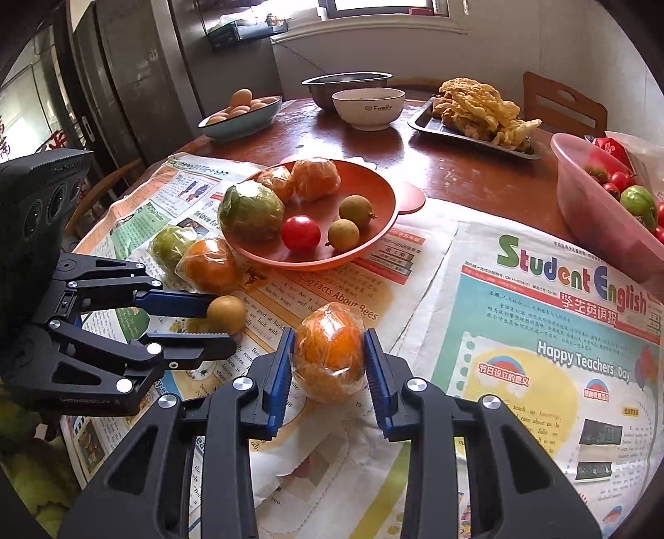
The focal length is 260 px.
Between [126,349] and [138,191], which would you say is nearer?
[126,349]

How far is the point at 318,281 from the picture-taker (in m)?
0.173

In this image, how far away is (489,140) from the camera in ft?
0.897

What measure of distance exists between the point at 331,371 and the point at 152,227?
303 mm

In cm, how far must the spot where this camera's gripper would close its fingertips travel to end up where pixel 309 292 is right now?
4.7

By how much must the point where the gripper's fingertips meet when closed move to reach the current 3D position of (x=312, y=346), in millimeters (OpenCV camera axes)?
(-8, -7, -30)

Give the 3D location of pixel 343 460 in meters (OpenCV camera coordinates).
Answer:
(0.007, 0.091, 0.100)

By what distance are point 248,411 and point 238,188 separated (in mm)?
156

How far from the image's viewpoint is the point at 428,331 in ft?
0.451

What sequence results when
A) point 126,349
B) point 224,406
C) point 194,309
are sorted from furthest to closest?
1. point 194,309
2. point 126,349
3. point 224,406

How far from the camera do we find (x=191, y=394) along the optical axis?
0.130m

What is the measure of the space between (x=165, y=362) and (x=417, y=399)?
11.4cm

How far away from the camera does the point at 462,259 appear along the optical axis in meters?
0.164

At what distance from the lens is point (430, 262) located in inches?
6.59

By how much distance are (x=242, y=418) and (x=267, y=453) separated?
0.061 m

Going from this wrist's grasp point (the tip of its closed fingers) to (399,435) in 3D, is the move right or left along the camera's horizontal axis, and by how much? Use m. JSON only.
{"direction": "right", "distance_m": 0.021}

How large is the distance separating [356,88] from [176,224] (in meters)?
0.374

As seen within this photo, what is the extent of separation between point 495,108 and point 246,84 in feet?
3.299

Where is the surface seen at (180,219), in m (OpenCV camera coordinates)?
(-0.175, -0.065, 0.259)

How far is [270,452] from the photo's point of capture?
0.105 meters

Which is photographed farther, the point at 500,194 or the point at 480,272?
the point at 500,194

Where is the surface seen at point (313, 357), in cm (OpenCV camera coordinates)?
(-0.6, 3.3, 9.7)

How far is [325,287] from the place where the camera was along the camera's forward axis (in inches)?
6.63

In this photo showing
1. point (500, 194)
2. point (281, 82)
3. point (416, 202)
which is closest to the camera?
point (416, 202)

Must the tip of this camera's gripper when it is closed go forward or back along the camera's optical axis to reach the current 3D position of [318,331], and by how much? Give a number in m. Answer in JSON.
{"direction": "back", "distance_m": 0.026}

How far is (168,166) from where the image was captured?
394mm

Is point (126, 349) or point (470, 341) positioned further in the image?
point (470, 341)
